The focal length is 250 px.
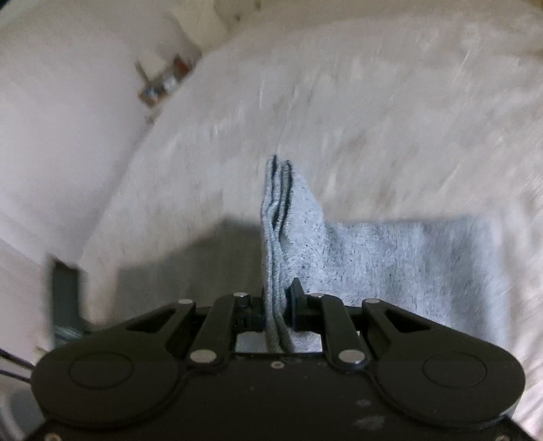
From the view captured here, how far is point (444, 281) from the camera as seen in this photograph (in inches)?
8.09

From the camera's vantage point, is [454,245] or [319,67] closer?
[454,245]

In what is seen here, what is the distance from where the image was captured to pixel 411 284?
221 millimetres

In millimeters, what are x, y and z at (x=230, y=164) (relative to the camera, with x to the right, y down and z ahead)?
(-91, -137, 485)

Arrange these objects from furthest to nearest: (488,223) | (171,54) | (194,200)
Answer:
(171,54) → (194,200) → (488,223)

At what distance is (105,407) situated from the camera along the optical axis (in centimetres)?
3.4

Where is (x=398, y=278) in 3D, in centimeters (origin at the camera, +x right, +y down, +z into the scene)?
(12.3, 4.6, 23.1)

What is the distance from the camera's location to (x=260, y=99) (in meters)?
0.563

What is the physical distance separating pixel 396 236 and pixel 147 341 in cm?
25.6

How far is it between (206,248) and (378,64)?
1.693 ft

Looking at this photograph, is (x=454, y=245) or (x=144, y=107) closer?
(x=454, y=245)

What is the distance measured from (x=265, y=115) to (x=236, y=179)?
0.597 ft

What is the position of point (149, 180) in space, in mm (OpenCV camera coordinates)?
(-372, -153, 664)

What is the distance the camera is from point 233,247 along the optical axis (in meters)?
0.370

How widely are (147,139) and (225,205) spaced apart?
0.736m

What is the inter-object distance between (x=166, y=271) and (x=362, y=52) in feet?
2.170

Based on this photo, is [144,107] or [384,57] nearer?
[384,57]

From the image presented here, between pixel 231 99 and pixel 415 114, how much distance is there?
0.517 metres

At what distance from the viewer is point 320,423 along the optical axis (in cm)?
3.7

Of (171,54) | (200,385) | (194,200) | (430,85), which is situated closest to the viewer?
(200,385)

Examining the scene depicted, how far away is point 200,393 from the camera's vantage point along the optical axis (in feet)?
0.148

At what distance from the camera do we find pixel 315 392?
4.7 centimetres

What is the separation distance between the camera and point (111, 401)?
36 millimetres
